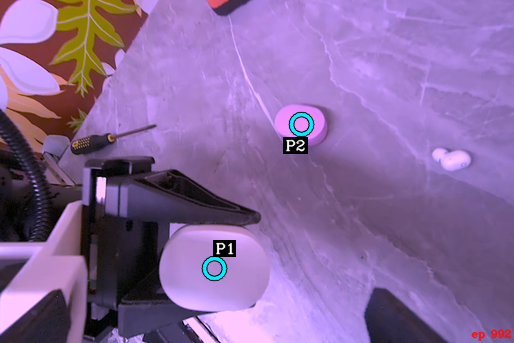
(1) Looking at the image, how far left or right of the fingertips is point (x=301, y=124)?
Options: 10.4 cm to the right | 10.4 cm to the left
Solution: 10.4 cm to the right
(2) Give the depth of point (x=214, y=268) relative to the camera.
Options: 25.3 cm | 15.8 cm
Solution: 15.8 cm
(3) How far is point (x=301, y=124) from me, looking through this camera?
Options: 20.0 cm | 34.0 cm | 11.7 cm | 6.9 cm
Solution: 34.0 cm
